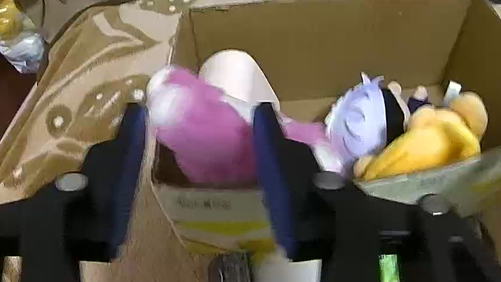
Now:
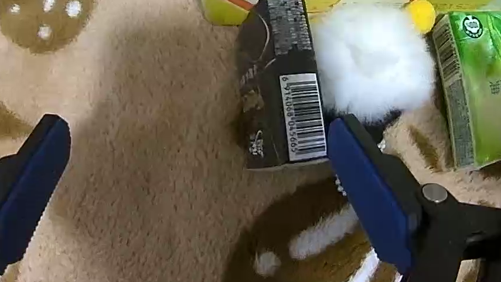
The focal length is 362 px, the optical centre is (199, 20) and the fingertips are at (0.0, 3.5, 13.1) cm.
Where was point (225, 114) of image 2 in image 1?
out of view
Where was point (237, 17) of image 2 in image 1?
[207, 251]
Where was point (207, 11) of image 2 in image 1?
[186, 247]
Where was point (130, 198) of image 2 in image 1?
out of view
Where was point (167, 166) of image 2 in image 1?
out of view
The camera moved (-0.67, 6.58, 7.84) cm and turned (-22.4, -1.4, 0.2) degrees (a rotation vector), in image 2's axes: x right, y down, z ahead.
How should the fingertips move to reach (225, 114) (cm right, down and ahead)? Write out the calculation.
Same point in image 1: out of view, so can't triangulate
Depth: about 16.6 cm
Right of the camera = (x - centre x) * depth / focal length = (225 - 199) * 16.6 / 362 = 1.2 cm
Down from the camera = (y - centre y) * depth / focal length = (114 - 20) * 16.6 / 362 = 4.3 cm
From the fingertips = (right, down, depth) - fingertips = (1.2, 4.3, 16.6) - (0.0, 3.5, 13.1) = (1.2, 0.8, 3.5) cm
Between the fingers? no
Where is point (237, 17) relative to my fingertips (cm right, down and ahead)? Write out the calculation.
Same point in image 1: (207, 251)
Lens distortion: too large to triangulate
Depth: about 17.3 cm
Right of the camera = (x - centre x) * depth / focal length = (237 - 199) * 17.3 / 362 = 1.8 cm
Down from the camera = (y - centre y) * depth / focal length = (17 - 20) * 17.3 / 362 = -0.1 cm
From the fingertips = (right, down, depth) - fingertips = (1.8, -0.1, 17.3) - (0.0, 3.5, 13.1) = (1.8, -3.6, 4.2) cm
Between the fingers? no
